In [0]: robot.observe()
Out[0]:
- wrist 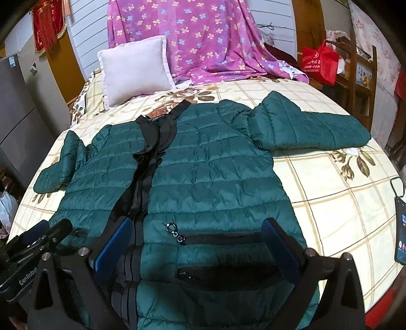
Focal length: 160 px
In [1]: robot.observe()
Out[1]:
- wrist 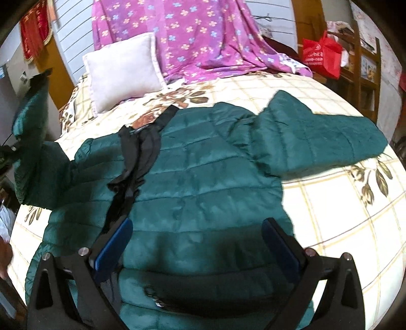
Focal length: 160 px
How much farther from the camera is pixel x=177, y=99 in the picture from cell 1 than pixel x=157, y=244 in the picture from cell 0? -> 317 mm
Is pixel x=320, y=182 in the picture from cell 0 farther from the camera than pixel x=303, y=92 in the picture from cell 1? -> No
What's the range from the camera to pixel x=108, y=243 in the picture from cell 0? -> About 73 mm
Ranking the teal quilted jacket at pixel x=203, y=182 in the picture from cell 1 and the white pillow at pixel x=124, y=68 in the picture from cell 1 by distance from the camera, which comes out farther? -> The white pillow
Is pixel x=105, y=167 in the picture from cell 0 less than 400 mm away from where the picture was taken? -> Yes
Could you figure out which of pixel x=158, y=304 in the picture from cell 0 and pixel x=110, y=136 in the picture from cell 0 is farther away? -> Pixel x=110, y=136 in the picture from cell 0
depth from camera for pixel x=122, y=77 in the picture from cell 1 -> About 599 mm
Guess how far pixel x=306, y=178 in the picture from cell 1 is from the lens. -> About 196 mm
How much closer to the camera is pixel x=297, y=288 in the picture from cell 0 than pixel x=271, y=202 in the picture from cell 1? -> 124 mm
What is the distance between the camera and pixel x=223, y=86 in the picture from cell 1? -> About 489 mm
